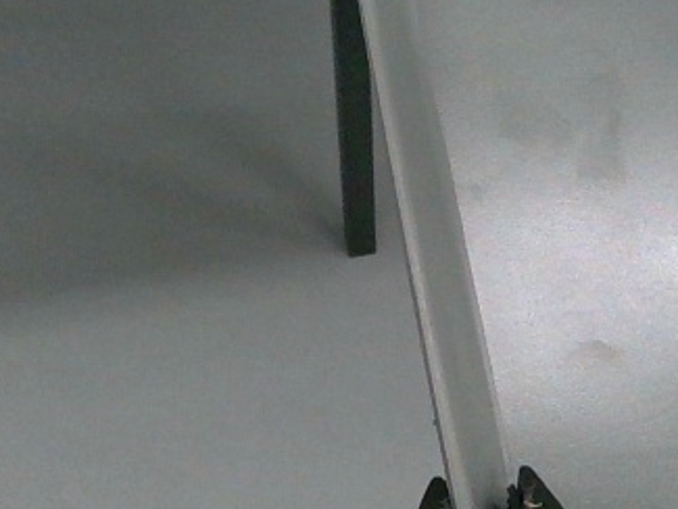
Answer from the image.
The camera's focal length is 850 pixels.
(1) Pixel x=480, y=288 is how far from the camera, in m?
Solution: 0.11 meters
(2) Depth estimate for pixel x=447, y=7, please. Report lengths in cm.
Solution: 13 centimeters
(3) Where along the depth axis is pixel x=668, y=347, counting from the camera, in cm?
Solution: 11 centimeters
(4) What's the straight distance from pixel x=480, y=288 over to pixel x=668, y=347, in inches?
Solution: 1 inch
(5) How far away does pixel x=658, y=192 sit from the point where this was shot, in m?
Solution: 0.11 meters
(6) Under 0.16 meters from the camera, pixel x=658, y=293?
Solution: Yes
